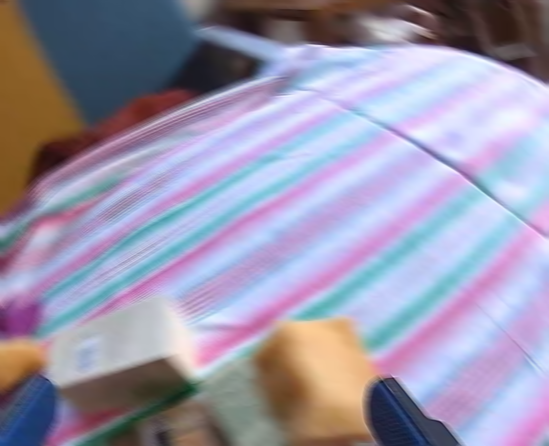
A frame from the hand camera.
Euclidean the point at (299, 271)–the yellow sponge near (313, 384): 12.6 centimeters
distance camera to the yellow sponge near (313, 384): 16.1 centimeters
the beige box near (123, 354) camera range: 20.2 centimeters
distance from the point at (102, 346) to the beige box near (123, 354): 2.0 centimeters
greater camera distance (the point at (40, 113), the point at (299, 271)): the point at (40, 113)
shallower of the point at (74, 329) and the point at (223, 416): the point at (223, 416)
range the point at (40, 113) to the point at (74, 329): 77.8 centimeters
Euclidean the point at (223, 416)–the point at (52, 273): 27.7 centimeters
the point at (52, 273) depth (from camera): 34.9 centimeters
